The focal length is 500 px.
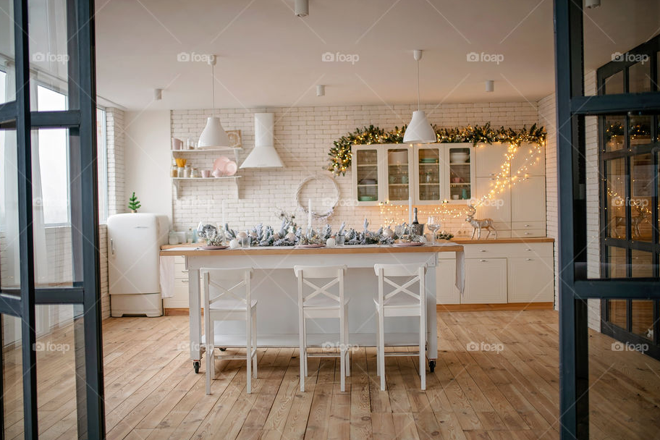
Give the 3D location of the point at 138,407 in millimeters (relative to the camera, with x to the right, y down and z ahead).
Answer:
(-1355, 1329, 3563)

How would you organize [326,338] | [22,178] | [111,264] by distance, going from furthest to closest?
1. [111,264]
2. [326,338]
3. [22,178]

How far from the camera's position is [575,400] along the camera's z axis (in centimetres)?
214

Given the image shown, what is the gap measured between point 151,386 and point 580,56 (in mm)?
3708

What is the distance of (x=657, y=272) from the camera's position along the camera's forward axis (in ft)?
6.96

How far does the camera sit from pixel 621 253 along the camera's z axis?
7.04ft

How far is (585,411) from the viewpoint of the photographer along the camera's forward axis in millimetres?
2134

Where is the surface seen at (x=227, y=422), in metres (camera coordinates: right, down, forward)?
(-0.67, 1.32, 3.28)

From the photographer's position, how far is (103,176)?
706 cm

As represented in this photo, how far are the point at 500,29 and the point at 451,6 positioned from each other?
0.73 metres

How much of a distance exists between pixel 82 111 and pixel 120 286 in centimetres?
487

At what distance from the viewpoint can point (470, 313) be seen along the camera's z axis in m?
6.62

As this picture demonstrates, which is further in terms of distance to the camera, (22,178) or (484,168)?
(484,168)

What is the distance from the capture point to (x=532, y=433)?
3044mm

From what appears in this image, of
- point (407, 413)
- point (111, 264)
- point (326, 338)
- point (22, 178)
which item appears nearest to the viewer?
point (22, 178)

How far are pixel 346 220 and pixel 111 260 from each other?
10.7 feet

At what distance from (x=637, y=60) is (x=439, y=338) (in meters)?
3.78

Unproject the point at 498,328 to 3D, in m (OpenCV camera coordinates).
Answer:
(1.93, 1.24, 5.79)

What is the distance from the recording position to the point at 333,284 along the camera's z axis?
12.8 feet

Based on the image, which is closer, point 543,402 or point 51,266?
point 51,266

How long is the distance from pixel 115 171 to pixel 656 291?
6.69 m

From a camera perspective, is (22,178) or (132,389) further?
(132,389)

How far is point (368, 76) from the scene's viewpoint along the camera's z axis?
5684mm
